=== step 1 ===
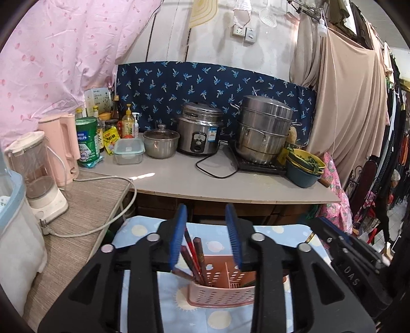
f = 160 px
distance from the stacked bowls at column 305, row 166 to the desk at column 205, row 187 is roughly 19.4 in
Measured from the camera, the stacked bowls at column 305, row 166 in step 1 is 25.8 in away.
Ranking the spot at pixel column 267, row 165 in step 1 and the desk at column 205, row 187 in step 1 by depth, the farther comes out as the spot at pixel column 267, row 165 in step 1.
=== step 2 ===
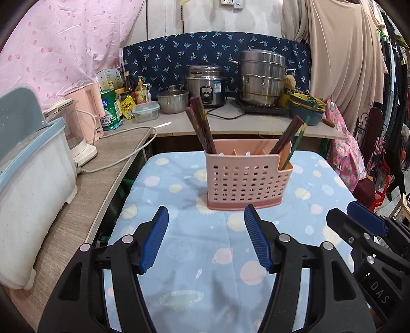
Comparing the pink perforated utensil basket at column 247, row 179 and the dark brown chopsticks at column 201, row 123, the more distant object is the pink perforated utensil basket.
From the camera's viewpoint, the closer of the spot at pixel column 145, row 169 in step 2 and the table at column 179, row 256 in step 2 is the table at column 179, row 256 in step 2.
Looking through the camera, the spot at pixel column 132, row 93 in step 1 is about 36.2 in away.
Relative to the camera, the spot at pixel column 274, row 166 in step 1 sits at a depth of 30.8 in.
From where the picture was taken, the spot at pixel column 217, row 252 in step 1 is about 15.1 in away.
